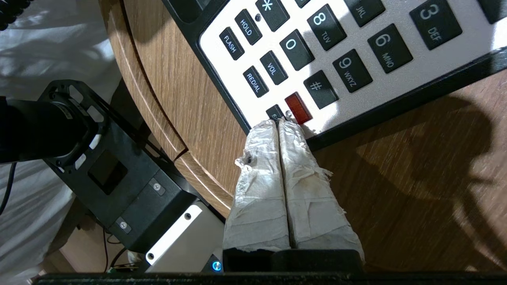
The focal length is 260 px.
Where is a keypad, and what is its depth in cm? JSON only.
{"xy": [356, 39], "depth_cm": 9.7}
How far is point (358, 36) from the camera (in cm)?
9.7
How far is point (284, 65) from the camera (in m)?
0.117
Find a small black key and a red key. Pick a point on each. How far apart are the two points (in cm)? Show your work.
Small black key: at (274, 113), depth ≈ 12.9 cm
Red key: at (298, 108), depth ≈ 12.2 cm
Difference in the image plane ≈ 1.1 cm
Depth difference = 12.9 - 12.2 = 0.7 cm
Total distance = √(difference in the image plane² + depth difference²) = √(1.1² + 0.7²) = 1.3 cm
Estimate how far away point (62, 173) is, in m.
0.430
